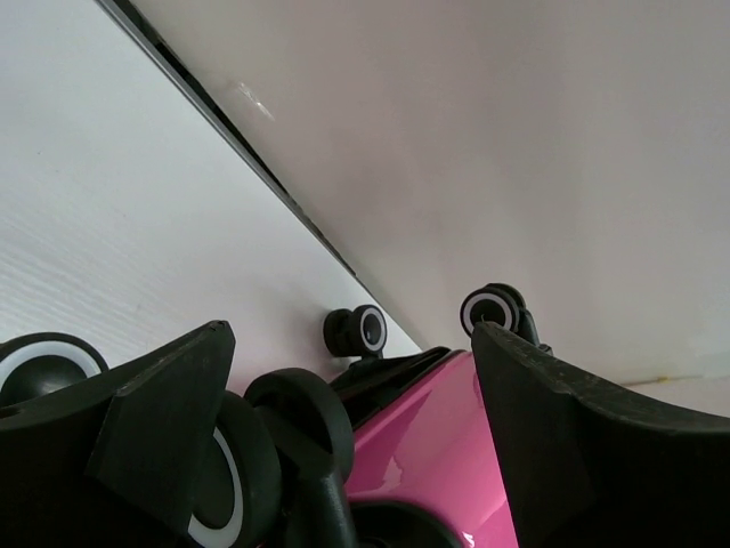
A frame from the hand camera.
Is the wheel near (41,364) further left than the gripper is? yes
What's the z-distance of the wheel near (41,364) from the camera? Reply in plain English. Looking through the camera, the wheel near (41,364) is about 18.2 cm away.
